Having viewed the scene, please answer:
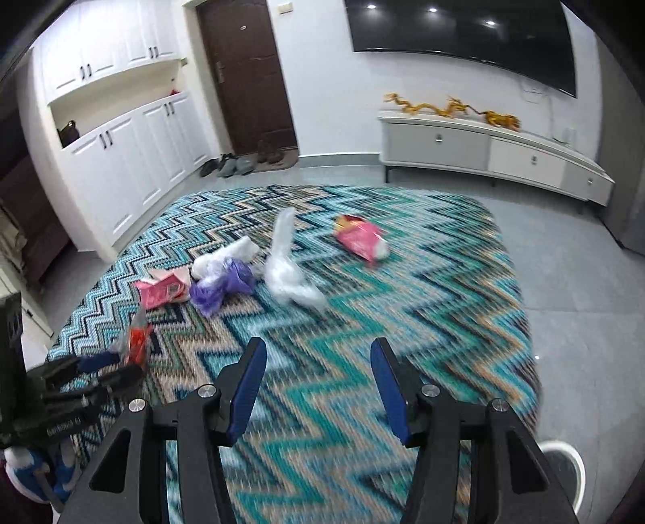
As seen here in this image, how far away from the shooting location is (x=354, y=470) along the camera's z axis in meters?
0.115

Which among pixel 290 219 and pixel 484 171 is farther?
pixel 484 171

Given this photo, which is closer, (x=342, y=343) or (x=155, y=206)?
(x=342, y=343)

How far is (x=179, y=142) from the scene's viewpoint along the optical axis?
1730 mm

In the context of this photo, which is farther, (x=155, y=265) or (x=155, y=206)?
(x=155, y=206)

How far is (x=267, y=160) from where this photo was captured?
6.340 ft

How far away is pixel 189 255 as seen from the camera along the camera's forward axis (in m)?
0.303

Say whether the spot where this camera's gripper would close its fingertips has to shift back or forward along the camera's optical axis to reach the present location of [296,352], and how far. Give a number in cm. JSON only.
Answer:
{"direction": "forward", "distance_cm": 5.2}

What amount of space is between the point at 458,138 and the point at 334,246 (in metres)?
1.274

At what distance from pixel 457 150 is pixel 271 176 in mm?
1267

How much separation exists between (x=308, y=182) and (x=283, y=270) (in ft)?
4.714

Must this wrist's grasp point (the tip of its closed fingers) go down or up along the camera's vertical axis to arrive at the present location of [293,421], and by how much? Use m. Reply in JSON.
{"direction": "down", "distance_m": 0.056}

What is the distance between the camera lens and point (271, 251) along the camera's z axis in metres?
0.220

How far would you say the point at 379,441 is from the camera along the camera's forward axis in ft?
0.410

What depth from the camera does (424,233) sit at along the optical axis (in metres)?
0.254

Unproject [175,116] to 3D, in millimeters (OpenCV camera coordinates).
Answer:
(-1280, -1467, 1570)

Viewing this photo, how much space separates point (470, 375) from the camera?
0.460 feet

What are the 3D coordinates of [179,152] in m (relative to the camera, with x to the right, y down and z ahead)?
(-1.254, -1.156, 1.769)

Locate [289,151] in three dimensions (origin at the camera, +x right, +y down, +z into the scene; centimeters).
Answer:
(-26.8, -117.7, 203.7)

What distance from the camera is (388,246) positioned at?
248 mm

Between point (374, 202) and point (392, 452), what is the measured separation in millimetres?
288

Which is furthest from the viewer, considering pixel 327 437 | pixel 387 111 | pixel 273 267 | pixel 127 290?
pixel 387 111

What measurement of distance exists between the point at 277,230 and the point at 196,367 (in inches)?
5.59

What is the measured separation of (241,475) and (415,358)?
5.72 inches

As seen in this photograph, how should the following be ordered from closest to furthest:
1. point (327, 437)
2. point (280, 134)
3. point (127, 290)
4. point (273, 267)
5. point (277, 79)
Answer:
point (327, 437)
point (273, 267)
point (127, 290)
point (277, 79)
point (280, 134)

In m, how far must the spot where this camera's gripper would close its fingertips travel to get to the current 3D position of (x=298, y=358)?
0.054

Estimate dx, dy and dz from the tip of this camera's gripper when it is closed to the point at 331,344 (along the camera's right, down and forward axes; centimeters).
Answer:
(0.8, 1.1, 5.2)
